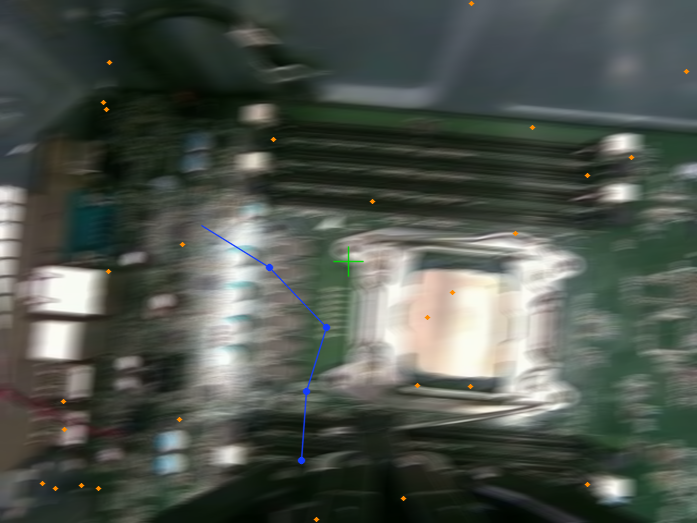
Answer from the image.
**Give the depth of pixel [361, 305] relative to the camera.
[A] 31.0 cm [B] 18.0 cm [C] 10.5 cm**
[B] 18.0 cm

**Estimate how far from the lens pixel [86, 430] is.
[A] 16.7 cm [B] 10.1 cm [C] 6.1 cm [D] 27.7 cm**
[A] 16.7 cm

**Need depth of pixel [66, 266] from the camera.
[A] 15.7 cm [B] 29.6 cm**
[A] 15.7 cm

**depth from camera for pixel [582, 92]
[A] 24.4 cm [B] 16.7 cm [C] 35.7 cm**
[B] 16.7 cm

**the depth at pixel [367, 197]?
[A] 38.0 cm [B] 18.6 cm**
[B] 18.6 cm

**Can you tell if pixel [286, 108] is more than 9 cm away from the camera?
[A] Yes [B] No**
[A] Yes

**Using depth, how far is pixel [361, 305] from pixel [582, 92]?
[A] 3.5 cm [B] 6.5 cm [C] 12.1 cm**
[C] 12.1 cm

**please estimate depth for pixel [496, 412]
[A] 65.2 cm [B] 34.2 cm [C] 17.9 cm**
[C] 17.9 cm

